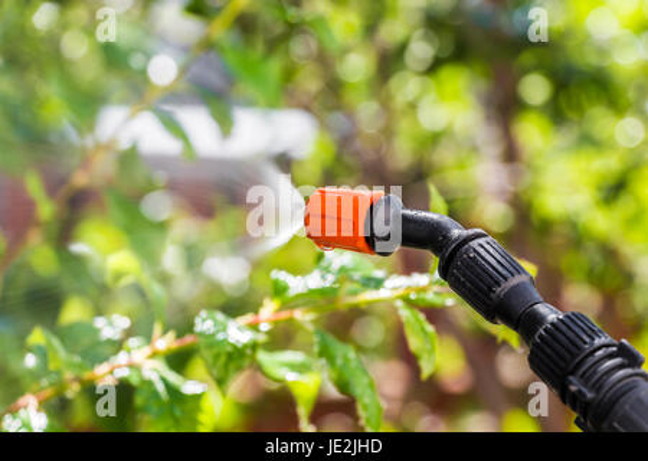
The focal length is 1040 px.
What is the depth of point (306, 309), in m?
0.415
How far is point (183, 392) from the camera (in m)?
0.400
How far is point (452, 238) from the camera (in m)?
0.324
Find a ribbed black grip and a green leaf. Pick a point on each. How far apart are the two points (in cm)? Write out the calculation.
Ribbed black grip: pixel (488, 278), depth ≈ 31.2 cm
Green leaf: pixel (329, 278), depth ≈ 40.1 cm
Gap across the image ≈ 4.8 cm
Depth gap = 40.1 − 31.2 = 8.9 cm
Straight-line distance = √(gap across the image² + depth gap²) = √(4.8² + 8.9²) = 10.1 cm
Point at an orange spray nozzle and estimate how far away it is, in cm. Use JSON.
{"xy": [340, 218], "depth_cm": 33.5}
